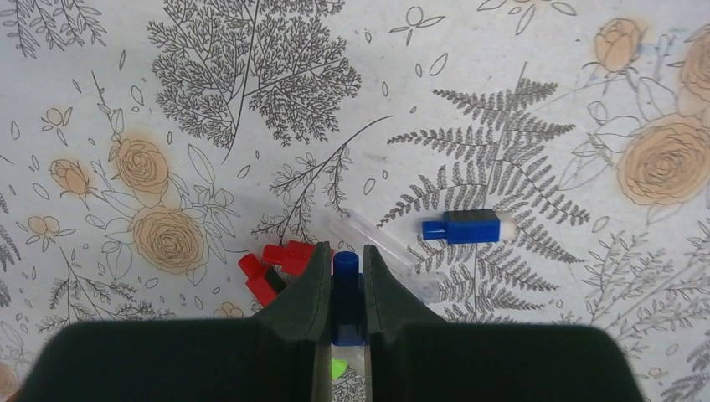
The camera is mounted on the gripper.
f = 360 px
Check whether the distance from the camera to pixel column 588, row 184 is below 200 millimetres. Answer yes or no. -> Yes.
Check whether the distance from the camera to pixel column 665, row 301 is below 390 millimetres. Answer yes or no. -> Yes.
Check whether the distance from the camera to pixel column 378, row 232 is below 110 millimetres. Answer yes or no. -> No.
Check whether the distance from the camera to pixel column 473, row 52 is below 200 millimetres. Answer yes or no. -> Yes.
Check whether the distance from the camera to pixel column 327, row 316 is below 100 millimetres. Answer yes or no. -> Yes.
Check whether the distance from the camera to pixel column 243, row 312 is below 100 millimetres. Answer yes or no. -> No.
